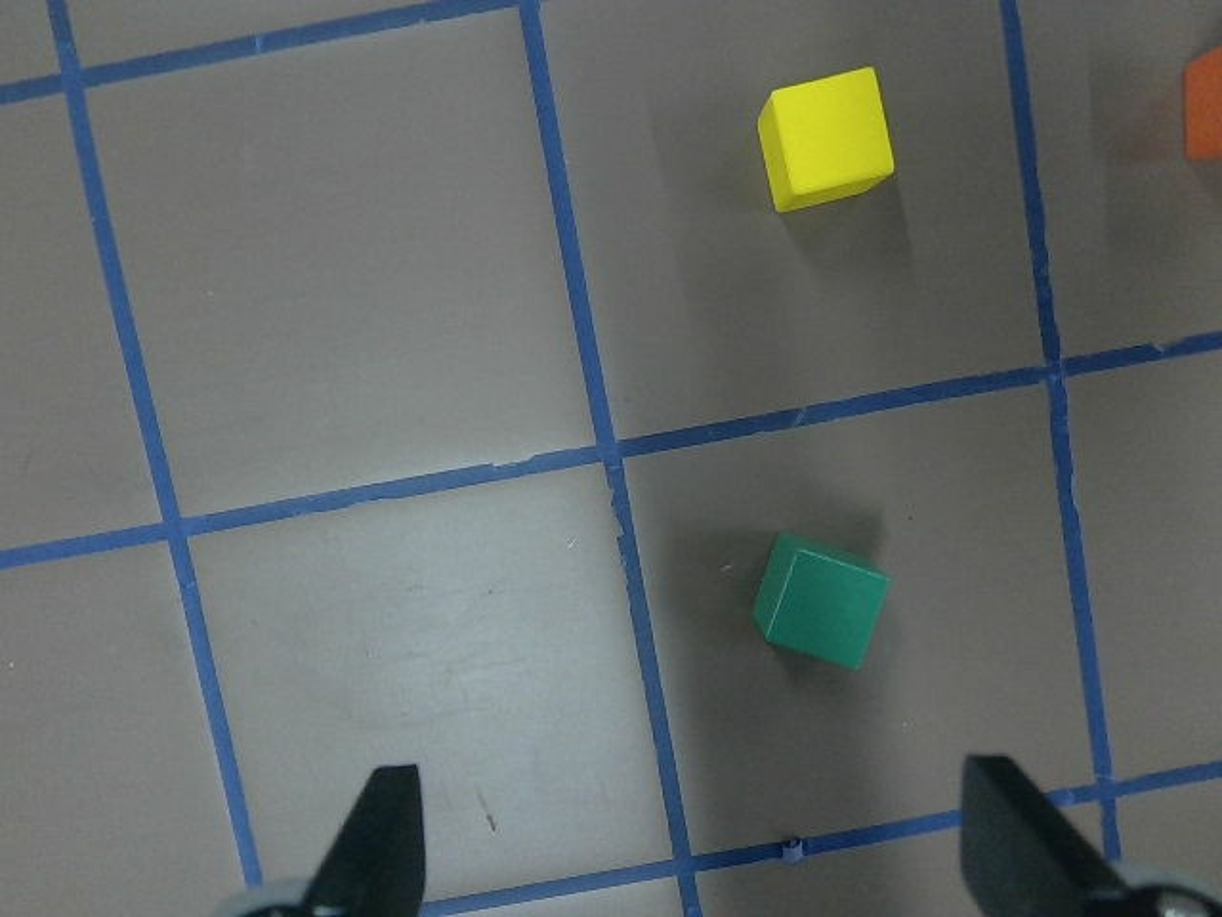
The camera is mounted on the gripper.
> Would cropping away the right half of this picture keep the yellow cube @ <827, 140> in view?
no
> Would the yellow cube @ <827, 140> be on the left or right hand side of a person facing the camera head-on?
left
> Suppose a fan blew on the green cube @ <823, 606> from the side that faces the centre of the picture. Which way would it get pushed, left or right?
right
